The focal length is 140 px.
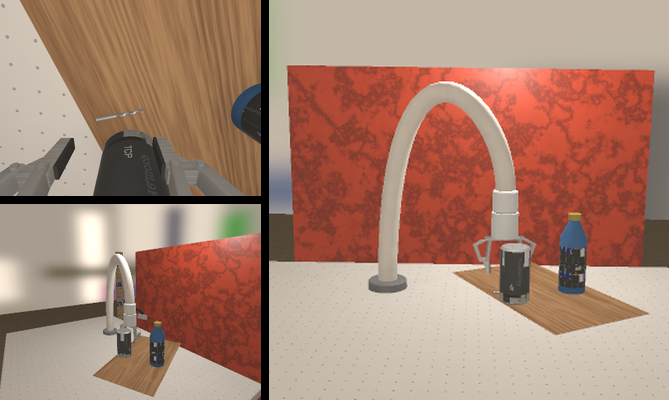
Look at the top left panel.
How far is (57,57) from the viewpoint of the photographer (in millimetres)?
138

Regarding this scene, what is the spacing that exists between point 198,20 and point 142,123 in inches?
4.63

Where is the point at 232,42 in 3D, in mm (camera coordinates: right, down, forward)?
(101, -54, 139)

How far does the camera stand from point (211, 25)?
13.4cm

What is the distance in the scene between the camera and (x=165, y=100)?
0.513ft

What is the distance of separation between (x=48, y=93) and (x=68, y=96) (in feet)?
0.072

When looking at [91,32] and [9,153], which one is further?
[9,153]

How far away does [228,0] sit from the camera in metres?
0.127

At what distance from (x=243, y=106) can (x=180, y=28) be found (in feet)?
0.342

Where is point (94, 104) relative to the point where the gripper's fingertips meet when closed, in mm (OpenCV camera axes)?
(-26, -29, 40)

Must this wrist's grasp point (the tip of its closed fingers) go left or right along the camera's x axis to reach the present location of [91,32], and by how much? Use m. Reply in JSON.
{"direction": "left", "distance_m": 0.023}

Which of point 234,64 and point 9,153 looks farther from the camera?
point 9,153

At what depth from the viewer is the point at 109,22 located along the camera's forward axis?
13.0cm

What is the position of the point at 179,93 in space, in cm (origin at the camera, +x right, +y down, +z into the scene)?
(5.3, -0.5, 15.4)

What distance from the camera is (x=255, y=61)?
0.146 m

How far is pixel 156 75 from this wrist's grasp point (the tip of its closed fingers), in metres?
0.080

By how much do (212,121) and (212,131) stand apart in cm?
1.4

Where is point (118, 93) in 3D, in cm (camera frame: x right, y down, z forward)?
(-1.3, -0.5, 15.2)

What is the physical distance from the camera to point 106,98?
0.503 ft

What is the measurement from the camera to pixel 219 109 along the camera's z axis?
16.3cm

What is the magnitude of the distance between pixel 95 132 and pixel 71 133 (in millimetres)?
29

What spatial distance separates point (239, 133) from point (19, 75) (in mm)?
258

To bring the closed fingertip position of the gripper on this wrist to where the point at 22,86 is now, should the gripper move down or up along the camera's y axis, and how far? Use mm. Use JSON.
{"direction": "up", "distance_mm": 48}

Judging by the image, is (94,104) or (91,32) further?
(94,104)

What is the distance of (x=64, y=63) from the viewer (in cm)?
14.0
